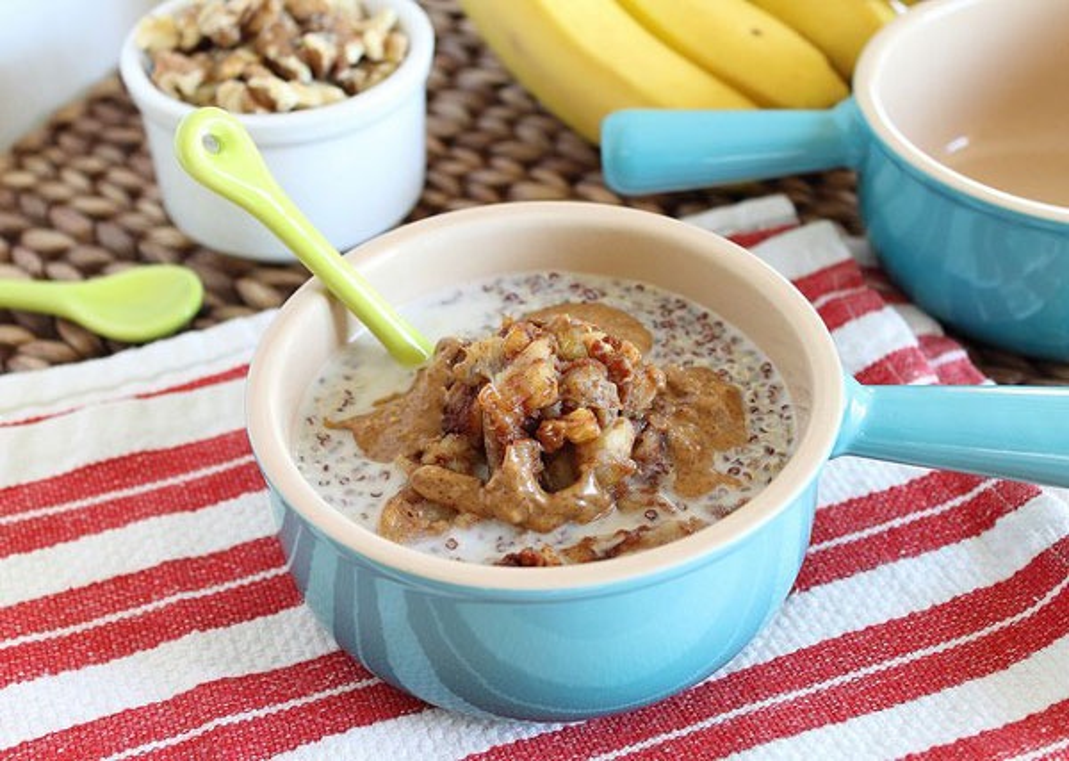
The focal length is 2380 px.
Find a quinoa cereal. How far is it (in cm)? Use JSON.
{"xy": [562, 535], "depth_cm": 49.2}
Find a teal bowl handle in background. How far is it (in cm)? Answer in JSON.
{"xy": [724, 145], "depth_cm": 63.2}
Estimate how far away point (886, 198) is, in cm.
60.4
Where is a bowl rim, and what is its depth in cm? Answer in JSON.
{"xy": [551, 576], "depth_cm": 46.2}
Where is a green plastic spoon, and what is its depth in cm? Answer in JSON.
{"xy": [280, 216], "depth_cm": 53.2}
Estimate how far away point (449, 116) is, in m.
0.700
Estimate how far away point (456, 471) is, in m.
0.501
